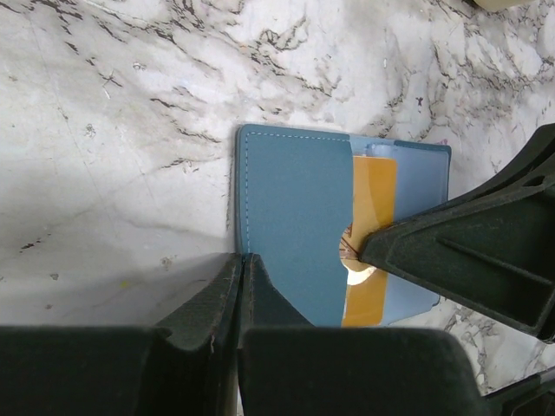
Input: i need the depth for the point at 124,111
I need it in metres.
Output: Maybe 0.119 m.
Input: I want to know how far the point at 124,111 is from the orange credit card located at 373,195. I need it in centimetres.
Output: My estimate is 12.3 cm.
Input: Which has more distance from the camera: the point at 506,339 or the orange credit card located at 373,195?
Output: The point at 506,339, it's more distant.
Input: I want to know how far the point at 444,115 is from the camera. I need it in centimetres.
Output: Roughly 24.5 cm.
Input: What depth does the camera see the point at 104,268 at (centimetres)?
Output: 12.0 cm.
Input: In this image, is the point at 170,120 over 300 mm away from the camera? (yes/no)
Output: no
